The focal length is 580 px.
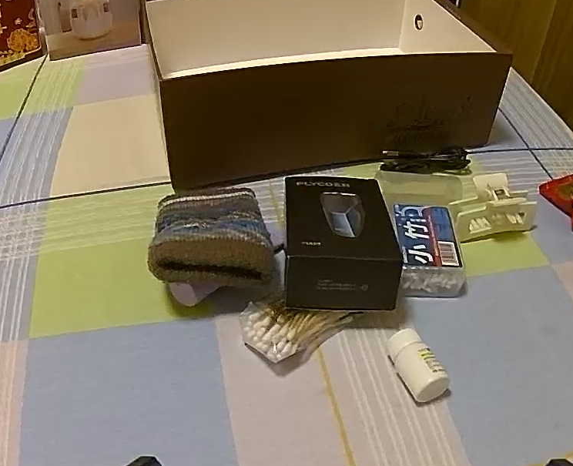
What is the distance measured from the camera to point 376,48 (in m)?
0.705

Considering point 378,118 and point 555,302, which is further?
point 378,118

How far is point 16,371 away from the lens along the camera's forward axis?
387 mm

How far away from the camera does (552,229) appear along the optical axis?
0.495 m

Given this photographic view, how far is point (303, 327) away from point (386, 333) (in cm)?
6.1

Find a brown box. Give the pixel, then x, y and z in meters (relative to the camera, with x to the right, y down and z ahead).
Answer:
(330,128), at (0.039, -0.096, 0.522)

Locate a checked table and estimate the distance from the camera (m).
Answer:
(59, 374), 0.385 m

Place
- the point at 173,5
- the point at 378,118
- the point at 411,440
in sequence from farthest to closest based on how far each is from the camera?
the point at 173,5 > the point at 378,118 > the point at 411,440

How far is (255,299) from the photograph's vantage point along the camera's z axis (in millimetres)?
430

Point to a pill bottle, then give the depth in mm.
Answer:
[420, 366], 369 mm

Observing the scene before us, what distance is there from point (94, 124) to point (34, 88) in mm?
157

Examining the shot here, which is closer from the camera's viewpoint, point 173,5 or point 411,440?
point 411,440

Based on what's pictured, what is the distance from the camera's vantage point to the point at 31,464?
1.088ft

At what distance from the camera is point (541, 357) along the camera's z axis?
38.8 centimetres

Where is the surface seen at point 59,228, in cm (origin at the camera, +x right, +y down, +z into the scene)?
(-20.8, -1.0, 50.2)

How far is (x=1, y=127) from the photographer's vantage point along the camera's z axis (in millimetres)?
642

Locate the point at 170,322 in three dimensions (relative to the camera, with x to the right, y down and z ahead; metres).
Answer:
(-0.087, 0.064, 0.420)

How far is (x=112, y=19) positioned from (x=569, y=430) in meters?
0.757

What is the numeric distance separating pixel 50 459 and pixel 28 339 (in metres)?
0.108

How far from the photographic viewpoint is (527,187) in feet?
1.767
